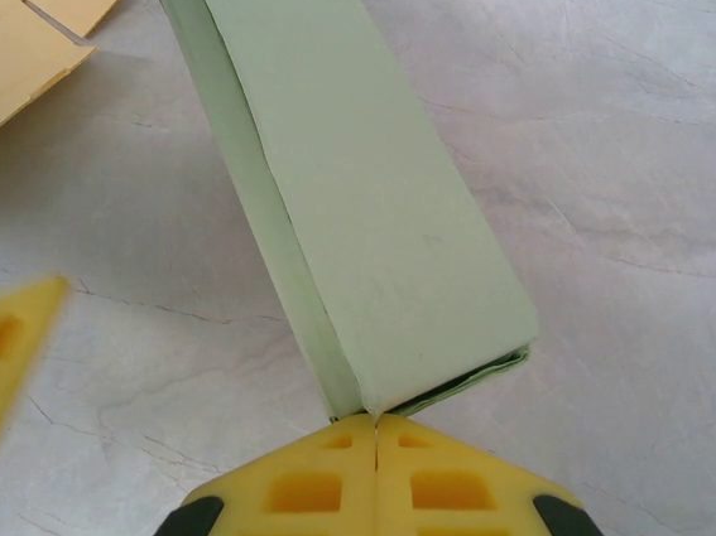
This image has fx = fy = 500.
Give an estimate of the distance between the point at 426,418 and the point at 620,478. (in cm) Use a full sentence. The estimated distance from the point at 620,478 to the point at 426,418 is 7.4 centimetres.
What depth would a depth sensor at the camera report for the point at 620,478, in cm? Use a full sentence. The point at 620,478 appears at a camera distance of 18.0 centimetres.
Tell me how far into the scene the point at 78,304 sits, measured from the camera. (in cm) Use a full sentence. From the viewpoint of this photo, the point at 78,304 is 20.3 centimetres away.
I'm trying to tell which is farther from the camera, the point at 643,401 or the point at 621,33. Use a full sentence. Given the point at 643,401 and the point at 621,33, the farther one from the lens is the point at 621,33.
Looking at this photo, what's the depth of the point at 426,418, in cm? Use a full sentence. From the look of it, the point at 426,418 is 18.8 centimetres from the camera.
